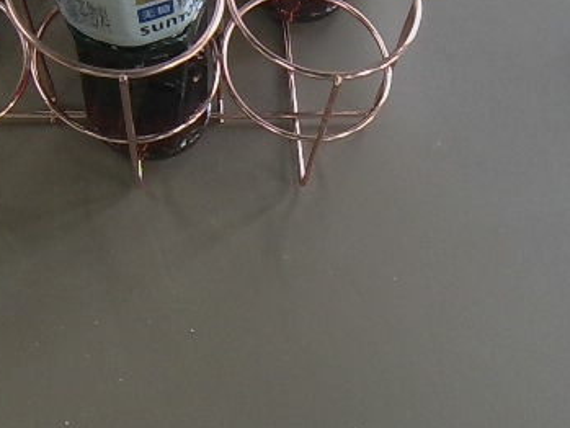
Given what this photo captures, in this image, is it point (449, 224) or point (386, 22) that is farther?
point (386, 22)

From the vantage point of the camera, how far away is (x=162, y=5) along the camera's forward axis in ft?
1.019

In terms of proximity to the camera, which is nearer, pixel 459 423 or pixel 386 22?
pixel 459 423

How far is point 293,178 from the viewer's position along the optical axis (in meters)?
0.434

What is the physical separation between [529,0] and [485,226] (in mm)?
167

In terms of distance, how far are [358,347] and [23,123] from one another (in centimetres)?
21.4

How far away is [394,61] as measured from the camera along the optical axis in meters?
0.356

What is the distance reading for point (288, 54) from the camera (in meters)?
0.459

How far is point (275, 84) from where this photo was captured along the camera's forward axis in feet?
1.486

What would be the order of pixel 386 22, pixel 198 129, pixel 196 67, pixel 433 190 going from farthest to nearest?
pixel 386 22 → pixel 433 190 → pixel 198 129 → pixel 196 67

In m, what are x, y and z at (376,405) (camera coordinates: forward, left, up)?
(0.393, -0.048, -0.101)

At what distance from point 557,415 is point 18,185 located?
31.4 centimetres

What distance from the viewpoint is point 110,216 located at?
1.355 ft

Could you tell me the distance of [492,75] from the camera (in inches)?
18.79

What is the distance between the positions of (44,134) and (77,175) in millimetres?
29

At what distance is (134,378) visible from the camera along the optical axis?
1.259 feet

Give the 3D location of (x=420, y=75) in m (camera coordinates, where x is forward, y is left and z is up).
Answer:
(0.470, -0.083, 0.085)

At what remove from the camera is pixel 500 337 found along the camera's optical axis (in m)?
0.415

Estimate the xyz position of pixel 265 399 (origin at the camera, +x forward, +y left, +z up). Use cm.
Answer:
(38.7, 1.0, -9.5)

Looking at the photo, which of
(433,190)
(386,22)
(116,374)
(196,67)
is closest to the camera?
(196,67)

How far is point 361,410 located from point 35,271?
0.181 meters

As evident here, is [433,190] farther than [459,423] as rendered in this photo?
Yes

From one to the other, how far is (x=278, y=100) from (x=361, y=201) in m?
0.076
